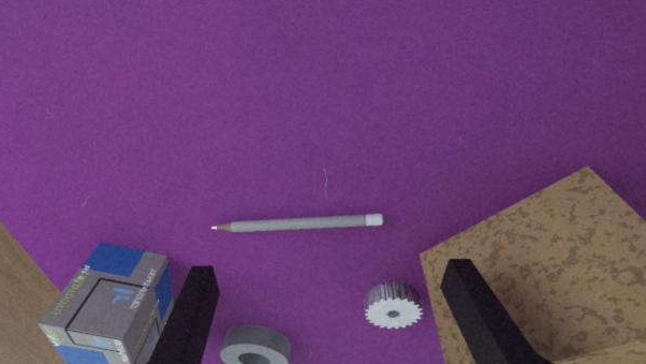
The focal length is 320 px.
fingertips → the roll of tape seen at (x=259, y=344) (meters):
0.17
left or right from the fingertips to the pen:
left
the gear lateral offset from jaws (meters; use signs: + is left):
-0.05
